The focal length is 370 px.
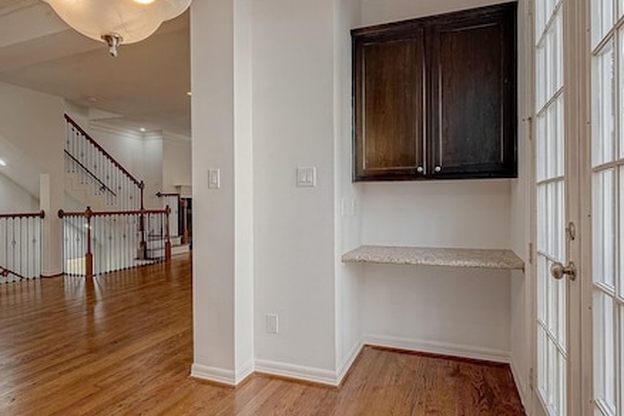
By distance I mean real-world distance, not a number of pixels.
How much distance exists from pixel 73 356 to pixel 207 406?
4.55ft

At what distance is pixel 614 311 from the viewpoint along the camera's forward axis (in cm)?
99

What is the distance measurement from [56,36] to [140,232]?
5.00 metres

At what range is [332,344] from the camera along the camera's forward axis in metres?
2.31

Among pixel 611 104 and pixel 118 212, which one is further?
pixel 118 212

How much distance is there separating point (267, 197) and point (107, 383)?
1.53m

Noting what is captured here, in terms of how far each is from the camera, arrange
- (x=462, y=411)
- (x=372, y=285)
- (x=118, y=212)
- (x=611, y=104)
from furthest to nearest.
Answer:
(x=118, y=212) → (x=372, y=285) → (x=462, y=411) → (x=611, y=104)

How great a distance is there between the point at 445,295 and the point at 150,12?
97.9 inches

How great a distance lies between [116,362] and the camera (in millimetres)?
2732

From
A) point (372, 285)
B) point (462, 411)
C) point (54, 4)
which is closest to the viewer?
point (54, 4)

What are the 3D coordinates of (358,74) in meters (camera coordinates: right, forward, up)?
(0.32, 2.57, 0.92)

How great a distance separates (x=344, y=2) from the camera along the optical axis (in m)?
2.45

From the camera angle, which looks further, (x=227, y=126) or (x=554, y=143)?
(x=227, y=126)

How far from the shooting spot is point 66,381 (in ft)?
8.03

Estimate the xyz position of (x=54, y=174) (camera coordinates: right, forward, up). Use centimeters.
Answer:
(-413, 616, 55)

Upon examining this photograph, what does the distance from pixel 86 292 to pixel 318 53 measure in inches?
172

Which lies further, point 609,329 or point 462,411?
point 462,411

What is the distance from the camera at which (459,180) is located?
250cm

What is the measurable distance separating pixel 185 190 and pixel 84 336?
650 centimetres

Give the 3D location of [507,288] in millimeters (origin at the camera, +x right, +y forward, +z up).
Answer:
(1369, 2582, -559)

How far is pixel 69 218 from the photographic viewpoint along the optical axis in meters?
7.28

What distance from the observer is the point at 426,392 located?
223cm

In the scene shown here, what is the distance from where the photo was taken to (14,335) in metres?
3.31
